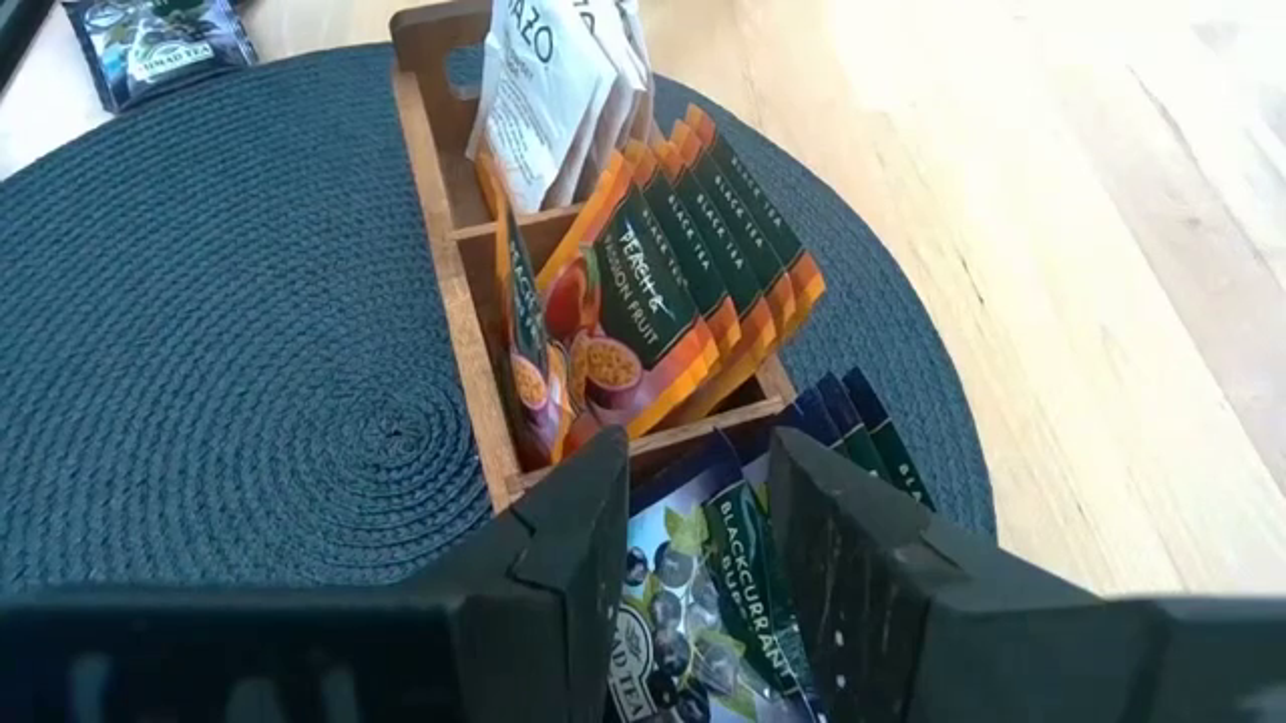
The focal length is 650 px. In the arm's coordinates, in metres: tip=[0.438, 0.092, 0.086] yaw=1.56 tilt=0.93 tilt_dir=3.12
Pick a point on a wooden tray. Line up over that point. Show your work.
Wooden tray: pixel (439, 103)
Spot straight below the gripper: (689, 556)
Error right in the picture ≈ -0.080 m
Error up in the picture ≈ 0.144 m
Picture right, in the arm's axes = (cos(yaw), sin(yaw)) = (cos(1.56), sin(1.56)) = (0.011, 1.000)
Picture up, in the arm's axes = (-sin(yaw), cos(yaw)) = (-1.000, 0.011)
Move = error right × picture right + error up × picture up = -0.080 × (0.011, 1.000) + 0.144 × (-1.000, 0.011) = (-0.145, -0.078) m
Target = tip + move = (0.438, 0.092) + (-0.145, -0.078) = (0.293, 0.014) m
Distance to move = √((-0.145)² + (-0.078)²) = 0.165 m
Lined up already (within 0.02 m)? 0.165 ≥ 0.02, so no
